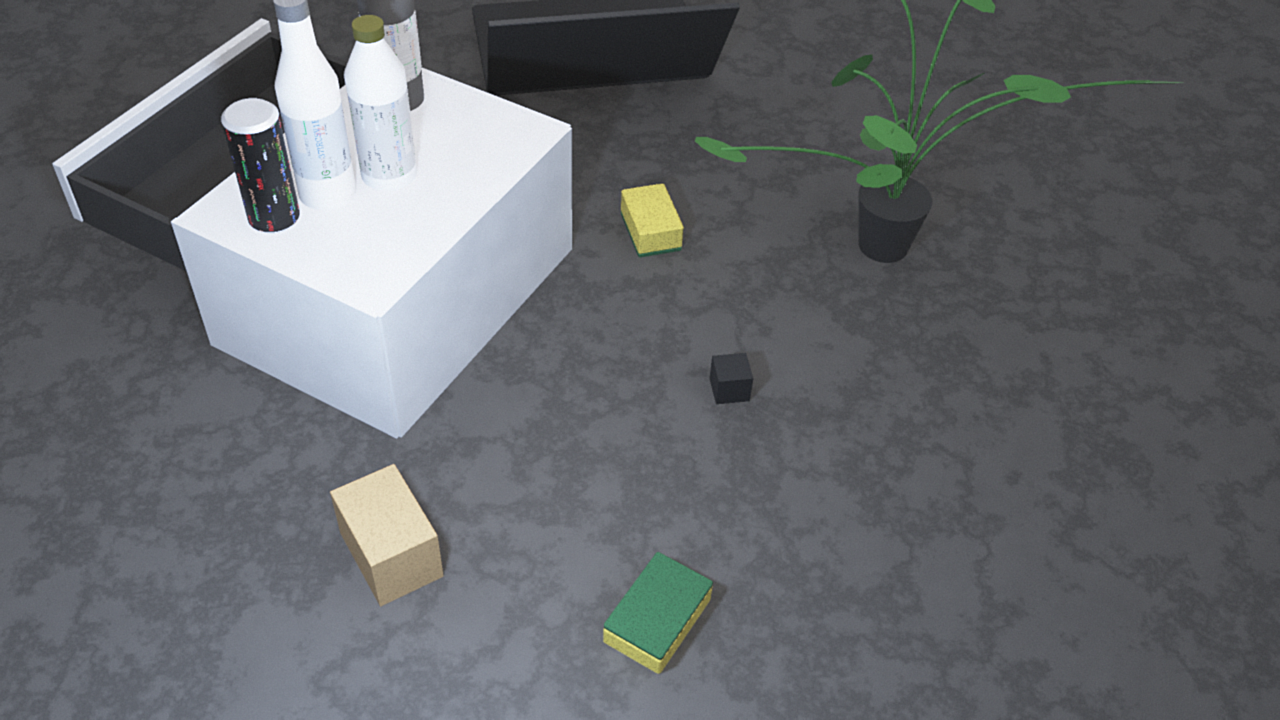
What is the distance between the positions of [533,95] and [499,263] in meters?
0.458

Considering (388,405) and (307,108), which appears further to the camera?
(388,405)

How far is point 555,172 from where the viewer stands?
1.408m

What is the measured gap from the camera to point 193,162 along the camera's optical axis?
1.467 metres

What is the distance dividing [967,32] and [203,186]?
1145 millimetres

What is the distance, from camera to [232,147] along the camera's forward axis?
3.884 ft

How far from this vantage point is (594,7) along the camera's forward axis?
1880 millimetres

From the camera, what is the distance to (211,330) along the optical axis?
1.382m

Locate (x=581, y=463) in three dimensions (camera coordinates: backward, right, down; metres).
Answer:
(-1.314, -0.062, 0.110)

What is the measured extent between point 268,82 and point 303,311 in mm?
456

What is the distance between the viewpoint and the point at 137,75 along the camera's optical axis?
174.2cm

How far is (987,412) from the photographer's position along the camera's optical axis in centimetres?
138.3

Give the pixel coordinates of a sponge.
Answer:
(651, 220)

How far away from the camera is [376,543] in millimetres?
1152

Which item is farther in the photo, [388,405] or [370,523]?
[388,405]

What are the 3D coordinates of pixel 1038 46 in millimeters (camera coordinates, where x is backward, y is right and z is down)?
(-1876, 603, -475)

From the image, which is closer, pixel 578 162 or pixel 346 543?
pixel 346 543

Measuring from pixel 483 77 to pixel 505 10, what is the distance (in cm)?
15.7
